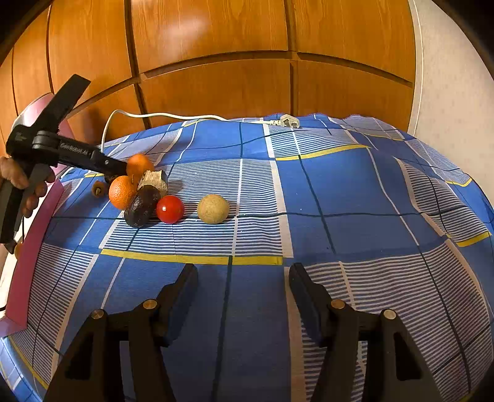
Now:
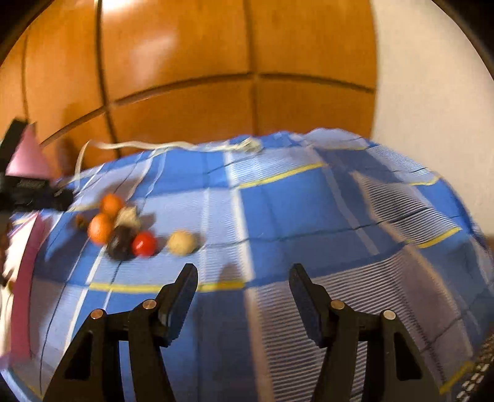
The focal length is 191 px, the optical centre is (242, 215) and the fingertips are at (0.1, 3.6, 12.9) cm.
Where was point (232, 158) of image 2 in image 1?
[269, 131]
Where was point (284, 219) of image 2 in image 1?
[325, 196]
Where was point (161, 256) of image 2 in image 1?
[188, 222]
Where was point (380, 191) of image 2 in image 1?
[421, 181]
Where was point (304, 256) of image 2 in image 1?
[346, 237]
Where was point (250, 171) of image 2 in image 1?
[289, 145]
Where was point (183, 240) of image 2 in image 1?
[214, 207]
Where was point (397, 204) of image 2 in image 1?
[436, 197]
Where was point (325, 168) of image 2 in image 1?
[367, 150]
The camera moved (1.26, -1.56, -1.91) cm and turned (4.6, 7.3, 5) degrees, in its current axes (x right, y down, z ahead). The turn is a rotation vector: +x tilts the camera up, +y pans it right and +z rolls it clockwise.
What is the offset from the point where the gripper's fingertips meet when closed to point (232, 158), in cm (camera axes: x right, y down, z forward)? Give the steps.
In image 1: (269, 131)
Lens distortion: too large to triangulate
Depth by eye ≈ 29.9 cm
Right of the camera ≈ -1.7 cm
Down from the camera ≈ -9.4 cm
Offset = (right, down, depth) - fingertips = (-1.7, -9.4, 29.9) - (0.1, 3.6, 12.9) = (-1.8, -13.0, 17.0) cm
Between the fingers? no
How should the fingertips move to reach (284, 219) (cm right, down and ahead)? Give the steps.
In image 1: (325, 196)
Lens distortion: too large to triangulate
Depth by eye ≈ 21.3 cm
Right of the camera = (x - centre x) * depth / focal length = (284 - 242) * 21.3 / 191 = 4.7 cm
Down from the camera = (y - centre y) * depth / focal length = (219 - 215) * 21.3 / 191 = 0.4 cm
Offset = (right, down, depth) - fingertips = (4.7, 0.4, 21.3) - (0.1, 3.6, 12.9) = (4.6, -3.2, 8.4) cm
Between the fingers? no
